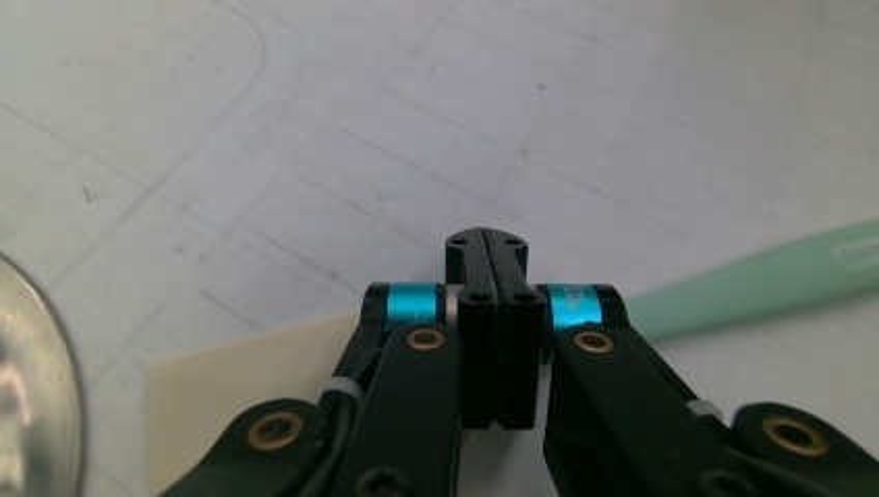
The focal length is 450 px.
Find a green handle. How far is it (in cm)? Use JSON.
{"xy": [815, 270], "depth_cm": 12.0}
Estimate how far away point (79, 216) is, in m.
0.115
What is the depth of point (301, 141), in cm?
13.0
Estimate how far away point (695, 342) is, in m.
0.110
